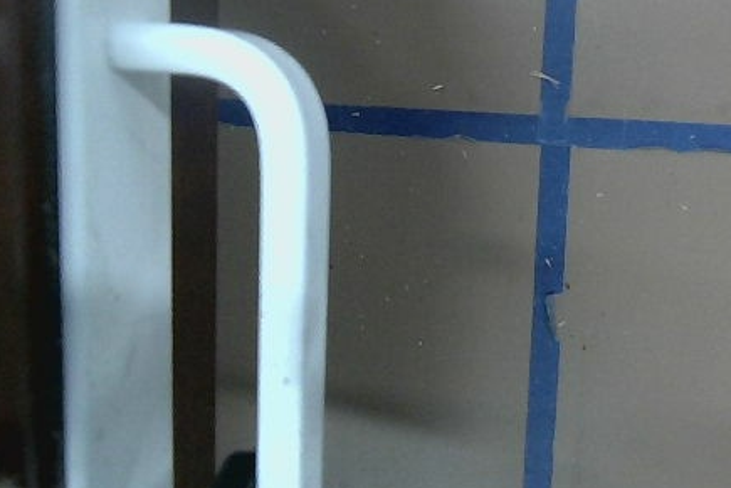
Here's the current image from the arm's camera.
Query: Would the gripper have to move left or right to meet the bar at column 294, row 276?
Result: Left.
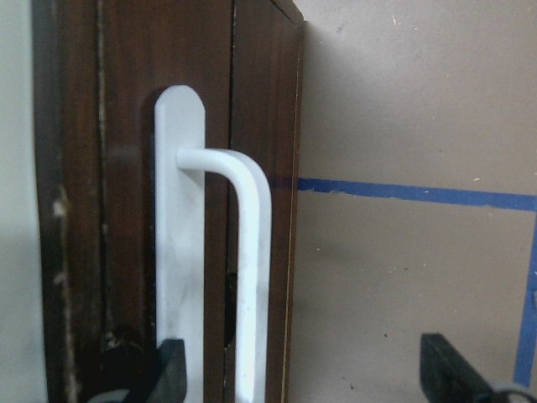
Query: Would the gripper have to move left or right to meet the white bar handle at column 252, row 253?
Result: Left.
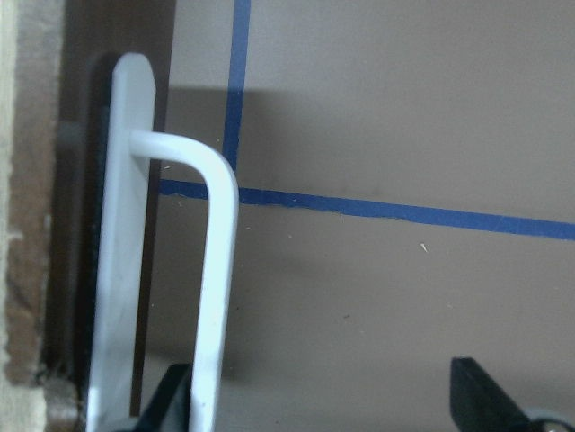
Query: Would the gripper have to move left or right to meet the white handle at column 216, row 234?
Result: Left.
